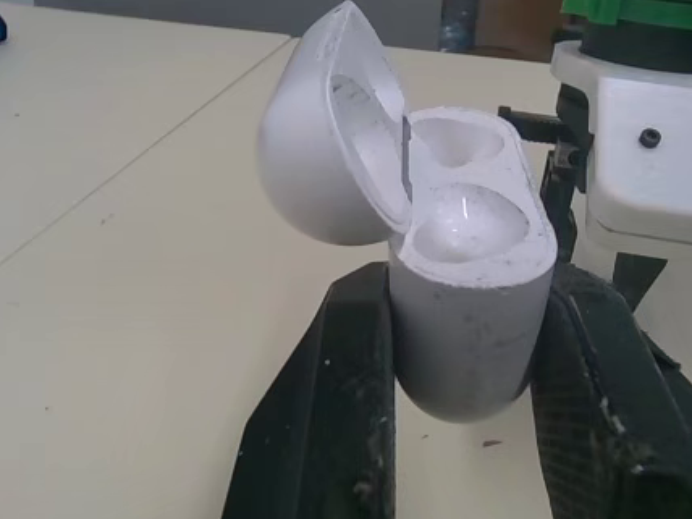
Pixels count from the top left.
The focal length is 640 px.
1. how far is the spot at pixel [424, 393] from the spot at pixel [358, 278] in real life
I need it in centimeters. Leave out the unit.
1.7
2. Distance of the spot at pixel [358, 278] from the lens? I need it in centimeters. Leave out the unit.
8.6
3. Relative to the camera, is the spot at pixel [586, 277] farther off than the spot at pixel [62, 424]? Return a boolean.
False
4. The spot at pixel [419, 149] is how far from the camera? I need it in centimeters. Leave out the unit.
8.9
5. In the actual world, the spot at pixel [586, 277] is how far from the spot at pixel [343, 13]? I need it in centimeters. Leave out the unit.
5.2
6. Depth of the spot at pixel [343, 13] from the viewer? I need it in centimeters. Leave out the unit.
9.3
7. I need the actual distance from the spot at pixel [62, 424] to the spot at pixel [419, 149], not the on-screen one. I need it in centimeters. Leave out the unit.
19.6
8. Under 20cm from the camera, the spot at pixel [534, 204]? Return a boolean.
True
